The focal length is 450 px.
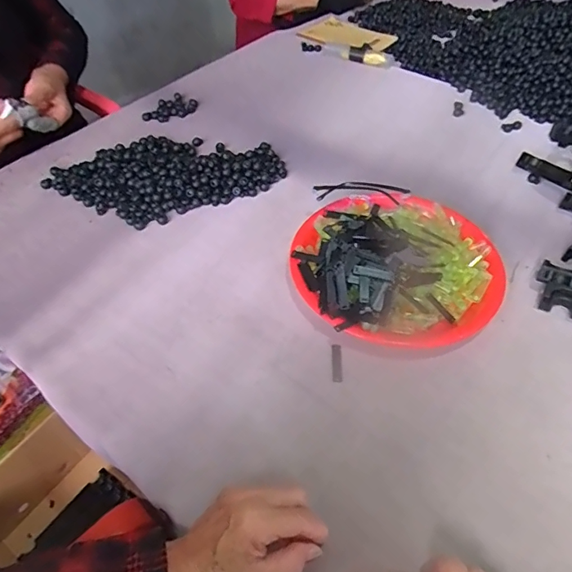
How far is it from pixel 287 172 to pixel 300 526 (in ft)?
1.79

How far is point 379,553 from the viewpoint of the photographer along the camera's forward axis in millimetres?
380

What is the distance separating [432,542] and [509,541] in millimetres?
66

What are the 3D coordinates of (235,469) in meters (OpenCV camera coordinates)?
(-0.047, 0.172, 0.420)

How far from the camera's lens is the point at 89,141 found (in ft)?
2.70

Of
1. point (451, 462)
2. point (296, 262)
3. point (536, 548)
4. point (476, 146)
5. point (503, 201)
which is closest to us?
point (536, 548)

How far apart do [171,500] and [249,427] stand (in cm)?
9.5

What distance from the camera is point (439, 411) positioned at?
1.537 feet

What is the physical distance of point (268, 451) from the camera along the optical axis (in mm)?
430

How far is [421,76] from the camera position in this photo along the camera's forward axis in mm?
988

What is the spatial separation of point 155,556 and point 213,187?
505 mm

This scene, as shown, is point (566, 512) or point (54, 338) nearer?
point (566, 512)

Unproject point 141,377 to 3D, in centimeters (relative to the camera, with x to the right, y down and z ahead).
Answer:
(-15.6, 9.8, 48.2)

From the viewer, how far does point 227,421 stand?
45.2 centimetres

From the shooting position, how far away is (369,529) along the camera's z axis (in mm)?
392

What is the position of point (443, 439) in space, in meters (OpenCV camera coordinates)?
(0.158, 0.153, 0.449)

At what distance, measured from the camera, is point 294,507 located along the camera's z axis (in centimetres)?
36.5

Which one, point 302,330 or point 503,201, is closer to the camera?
point 302,330

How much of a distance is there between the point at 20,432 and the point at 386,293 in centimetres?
79.4

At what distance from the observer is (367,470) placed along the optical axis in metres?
0.42

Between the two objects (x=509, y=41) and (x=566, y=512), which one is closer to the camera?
(x=566, y=512)

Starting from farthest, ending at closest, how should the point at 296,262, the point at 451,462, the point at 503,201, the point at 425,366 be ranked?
the point at 503,201 > the point at 296,262 > the point at 425,366 > the point at 451,462

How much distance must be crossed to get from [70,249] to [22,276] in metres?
0.07
